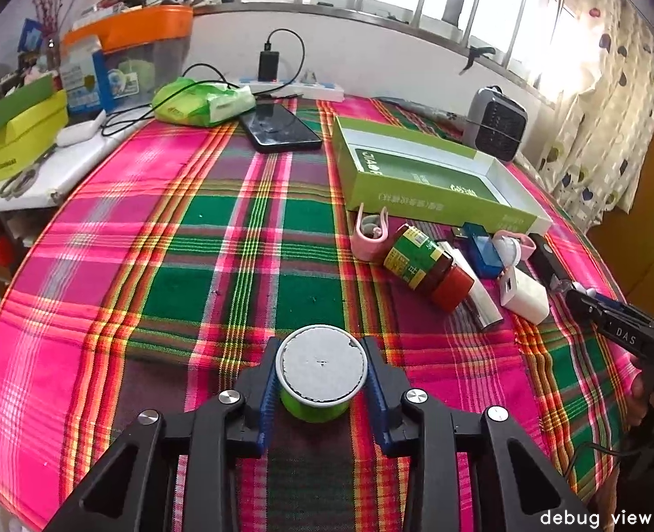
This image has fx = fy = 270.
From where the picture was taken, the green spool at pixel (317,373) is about 0.093 m away.
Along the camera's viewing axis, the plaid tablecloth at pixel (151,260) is 0.148 m out.
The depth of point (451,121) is 0.506 m.
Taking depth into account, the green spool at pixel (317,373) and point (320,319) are 0.051 m apart.
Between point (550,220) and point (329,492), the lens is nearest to point (329,492).
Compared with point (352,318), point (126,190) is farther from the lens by 0.044 m.
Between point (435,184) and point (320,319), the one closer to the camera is point (320,319).
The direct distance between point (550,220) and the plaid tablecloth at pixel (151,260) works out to 0.370 m.
